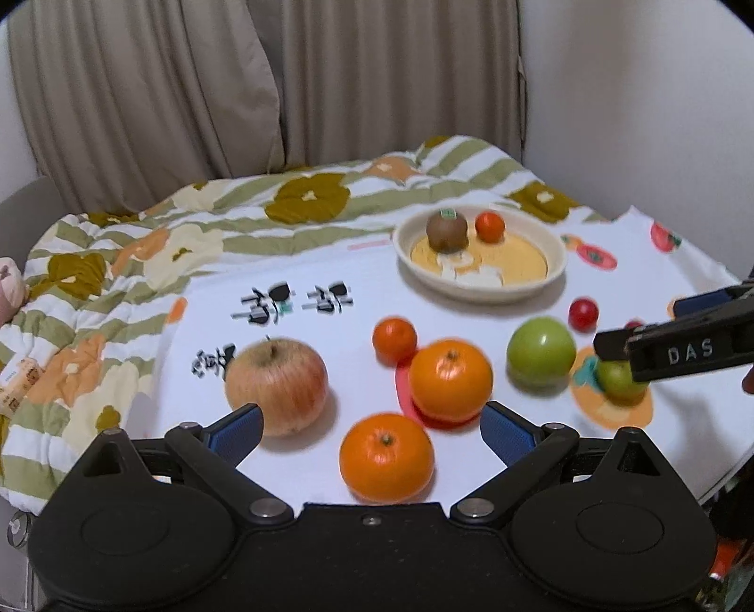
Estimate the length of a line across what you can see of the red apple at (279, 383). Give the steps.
Actual size ≈ 6.9 cm
Opposite edges: (240, 351), (319, 417)
Apparent size = sqrt((319 - 240)^2 + (417 - 351)^2) = 103 px
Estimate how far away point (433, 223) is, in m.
0.388
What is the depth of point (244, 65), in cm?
85.0
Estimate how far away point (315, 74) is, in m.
1.040
